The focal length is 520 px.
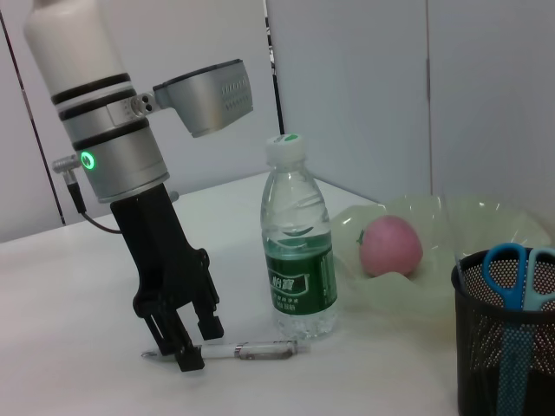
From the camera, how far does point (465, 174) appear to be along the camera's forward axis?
23.34 inches

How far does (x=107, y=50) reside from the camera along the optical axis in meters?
0.36

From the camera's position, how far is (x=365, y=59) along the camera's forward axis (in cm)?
69.7

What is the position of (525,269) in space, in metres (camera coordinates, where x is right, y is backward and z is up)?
(0.160, -0.352, -0.040)

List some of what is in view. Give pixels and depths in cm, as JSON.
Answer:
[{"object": "peach", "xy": [389, 245], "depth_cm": 52.3}]

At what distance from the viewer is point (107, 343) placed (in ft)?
1.66

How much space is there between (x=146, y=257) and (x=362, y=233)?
0.24 m

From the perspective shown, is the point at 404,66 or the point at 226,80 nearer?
the point at 226,80

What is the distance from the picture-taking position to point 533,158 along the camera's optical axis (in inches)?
19.91

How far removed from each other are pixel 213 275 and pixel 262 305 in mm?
103

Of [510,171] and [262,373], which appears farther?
[510,171]

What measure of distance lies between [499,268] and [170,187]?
0.68m

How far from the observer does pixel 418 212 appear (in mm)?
605

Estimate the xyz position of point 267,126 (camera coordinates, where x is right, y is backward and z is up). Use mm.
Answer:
(-30, -969, 153)

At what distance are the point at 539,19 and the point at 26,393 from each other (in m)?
0.55

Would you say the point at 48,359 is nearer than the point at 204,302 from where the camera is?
No

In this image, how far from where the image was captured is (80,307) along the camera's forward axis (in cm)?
58.2

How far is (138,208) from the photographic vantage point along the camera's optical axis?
0.39 m
